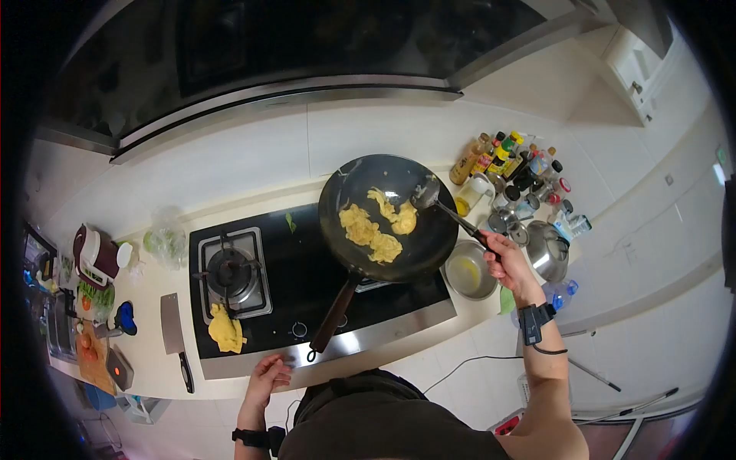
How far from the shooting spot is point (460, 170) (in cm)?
83.8

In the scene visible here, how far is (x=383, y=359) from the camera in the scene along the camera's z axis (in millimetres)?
546

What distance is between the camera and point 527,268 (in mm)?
380

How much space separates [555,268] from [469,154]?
1.996 feet

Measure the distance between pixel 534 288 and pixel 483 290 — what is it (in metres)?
0.327

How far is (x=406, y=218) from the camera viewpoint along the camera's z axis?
66.1 centimetres

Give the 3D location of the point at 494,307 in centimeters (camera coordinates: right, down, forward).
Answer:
(37.3, 23.8, 69.2)

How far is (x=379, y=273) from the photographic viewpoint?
600 mm

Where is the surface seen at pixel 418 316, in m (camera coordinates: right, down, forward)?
(0.139, 0.313, 0.860)

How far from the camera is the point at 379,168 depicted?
0.654 metres

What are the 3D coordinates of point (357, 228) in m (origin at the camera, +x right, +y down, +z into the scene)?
(-0.065, -0.017, 0.619)

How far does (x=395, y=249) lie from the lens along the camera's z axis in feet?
2.042

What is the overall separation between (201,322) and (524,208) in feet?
3.933

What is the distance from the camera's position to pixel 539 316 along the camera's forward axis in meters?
0.332

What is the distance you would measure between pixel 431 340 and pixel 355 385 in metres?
0.277

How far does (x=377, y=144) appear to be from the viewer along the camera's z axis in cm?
74.2

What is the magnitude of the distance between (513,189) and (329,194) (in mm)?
670
